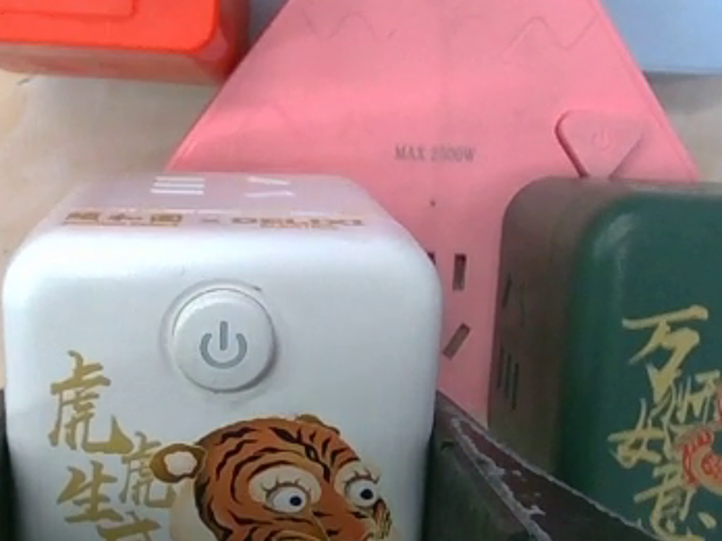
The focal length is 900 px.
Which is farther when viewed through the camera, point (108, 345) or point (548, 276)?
point (548, 276)

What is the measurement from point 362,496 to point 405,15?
0.324 ft

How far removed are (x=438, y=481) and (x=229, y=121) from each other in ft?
0.283

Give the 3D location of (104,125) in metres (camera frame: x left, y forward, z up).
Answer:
(0.066, 0.225, 0.037)

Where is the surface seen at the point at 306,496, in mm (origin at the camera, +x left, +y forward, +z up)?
(7, 117, -30)

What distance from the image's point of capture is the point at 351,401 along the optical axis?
115 mm

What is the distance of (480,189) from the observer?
179 mm

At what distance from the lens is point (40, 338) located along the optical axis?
108 millimetres

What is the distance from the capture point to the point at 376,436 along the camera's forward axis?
0.116 meters

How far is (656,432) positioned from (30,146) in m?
0.165

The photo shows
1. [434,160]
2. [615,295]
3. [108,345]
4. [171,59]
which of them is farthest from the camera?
[434,160]

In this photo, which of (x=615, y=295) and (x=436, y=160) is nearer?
(x=615, y=295)

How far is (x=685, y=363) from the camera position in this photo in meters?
0.133

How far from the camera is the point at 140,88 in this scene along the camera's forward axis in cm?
22.8

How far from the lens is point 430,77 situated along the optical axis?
177mm

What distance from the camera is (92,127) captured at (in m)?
0.225

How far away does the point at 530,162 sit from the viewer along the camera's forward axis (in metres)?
0.179

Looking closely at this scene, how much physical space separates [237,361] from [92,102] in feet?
0.457

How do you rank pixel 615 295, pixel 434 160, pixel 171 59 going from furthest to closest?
pixel 434 160 → pixel 171 59 → pixel 615 295

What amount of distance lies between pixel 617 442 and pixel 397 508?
3.5 centimetres

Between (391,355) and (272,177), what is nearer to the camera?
(391,355)

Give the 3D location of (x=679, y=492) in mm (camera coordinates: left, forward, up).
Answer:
(-45, 134, -32)
